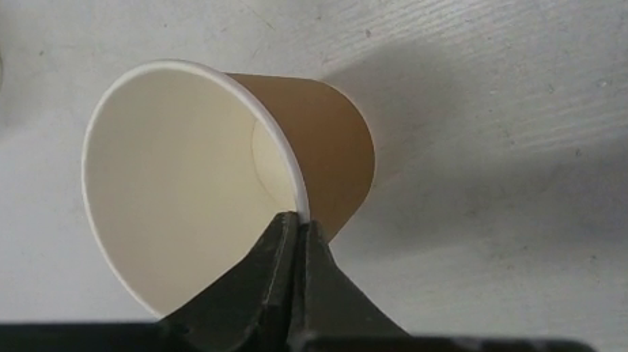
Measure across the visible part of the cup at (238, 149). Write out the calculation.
Actual span: about 11.1 cm
Endpoints: (90, 220), (346, 99)
Span in pixels = sqrt((346 - 90)^2 + (220 - 99)^2) = 283 px
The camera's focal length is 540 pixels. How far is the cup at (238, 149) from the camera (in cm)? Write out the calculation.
Depth = focal length * actual span / span in pixels = 540 * 11.1 / 283 = 21.2 cm
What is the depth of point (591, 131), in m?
0.196
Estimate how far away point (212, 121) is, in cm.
21.3
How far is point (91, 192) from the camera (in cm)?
18.1
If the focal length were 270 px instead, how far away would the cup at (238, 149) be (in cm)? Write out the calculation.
Depth = focal length * actual span / span in pixels = 270 * 11.1 / 283 = 10.6 cm
